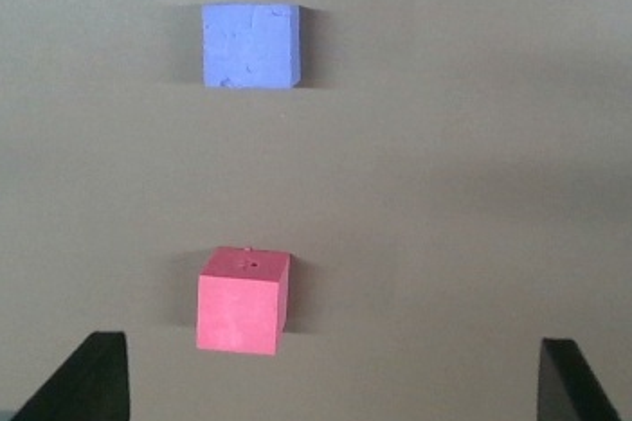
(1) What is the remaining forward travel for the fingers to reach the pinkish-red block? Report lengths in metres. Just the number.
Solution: 0.346
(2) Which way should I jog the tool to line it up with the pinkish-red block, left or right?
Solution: left
